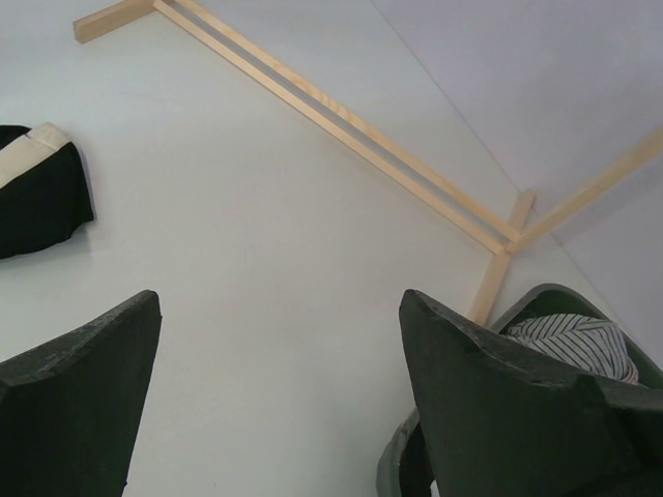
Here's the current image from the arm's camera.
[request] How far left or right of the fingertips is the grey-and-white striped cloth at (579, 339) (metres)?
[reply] 0.271 metres right
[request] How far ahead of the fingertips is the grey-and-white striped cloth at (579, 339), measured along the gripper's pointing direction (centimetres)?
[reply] roughly 10.9 centimetres
